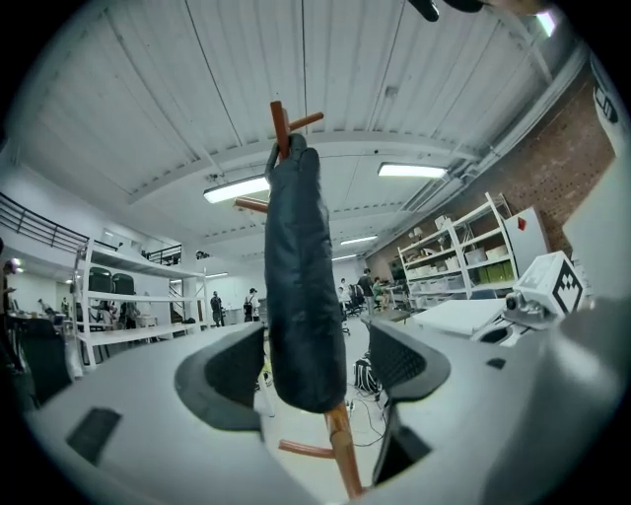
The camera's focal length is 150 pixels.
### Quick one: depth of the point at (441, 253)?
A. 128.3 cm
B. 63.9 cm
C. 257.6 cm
C

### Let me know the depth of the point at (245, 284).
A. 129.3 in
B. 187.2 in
B

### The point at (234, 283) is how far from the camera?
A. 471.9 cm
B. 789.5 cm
A

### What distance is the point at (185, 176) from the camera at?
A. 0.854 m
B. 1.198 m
B

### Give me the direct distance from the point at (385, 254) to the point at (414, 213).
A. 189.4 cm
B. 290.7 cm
A

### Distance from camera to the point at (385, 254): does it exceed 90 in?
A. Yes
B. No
A

